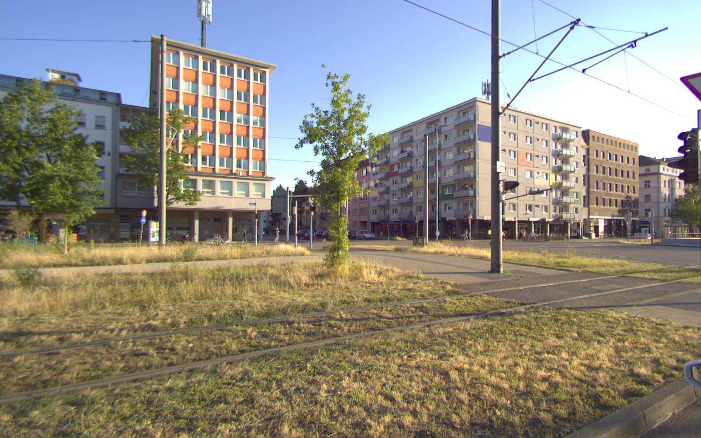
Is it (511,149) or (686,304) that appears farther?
(511,149)

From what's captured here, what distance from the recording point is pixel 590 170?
235 ft

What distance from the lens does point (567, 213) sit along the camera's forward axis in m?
65.8

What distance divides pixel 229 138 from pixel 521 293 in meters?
44.1

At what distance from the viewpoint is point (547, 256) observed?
15391mm

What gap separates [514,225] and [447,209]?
1153 centimetres

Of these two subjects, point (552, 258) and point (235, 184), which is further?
point (235, 184)

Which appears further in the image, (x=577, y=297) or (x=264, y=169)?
(x=264, y=169)

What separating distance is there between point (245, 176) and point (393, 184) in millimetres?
34565

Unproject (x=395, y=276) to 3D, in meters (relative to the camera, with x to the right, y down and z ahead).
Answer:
(1.21, 1.52, 10.28)

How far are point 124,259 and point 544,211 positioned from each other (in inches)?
2585

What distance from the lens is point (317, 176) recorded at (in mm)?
9784

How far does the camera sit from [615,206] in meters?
76.7

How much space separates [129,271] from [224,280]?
394 centimetres

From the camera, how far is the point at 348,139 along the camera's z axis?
10.6m

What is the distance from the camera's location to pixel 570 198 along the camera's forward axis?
66291 millimetres

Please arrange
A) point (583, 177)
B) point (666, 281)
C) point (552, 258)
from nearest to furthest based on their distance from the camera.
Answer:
point (666, 281), point (552, 258), point (583, 177)

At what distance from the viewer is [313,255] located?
1540 centimetres

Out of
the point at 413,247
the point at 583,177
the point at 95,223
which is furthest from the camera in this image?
the point at 583,177

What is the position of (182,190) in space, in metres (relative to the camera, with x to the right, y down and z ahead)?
(-17.77, -3.09, 37.32)

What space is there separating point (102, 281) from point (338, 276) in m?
6.28

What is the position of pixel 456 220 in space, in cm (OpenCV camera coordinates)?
(1690, -18, 5850)

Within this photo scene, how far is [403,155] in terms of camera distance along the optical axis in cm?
6892
